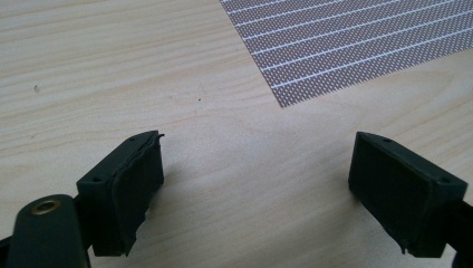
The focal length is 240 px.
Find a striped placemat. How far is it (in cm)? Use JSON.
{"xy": [326, 45], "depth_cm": 13.9}
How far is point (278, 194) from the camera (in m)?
0.10
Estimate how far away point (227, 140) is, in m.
0.11
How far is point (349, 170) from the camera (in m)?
0.10
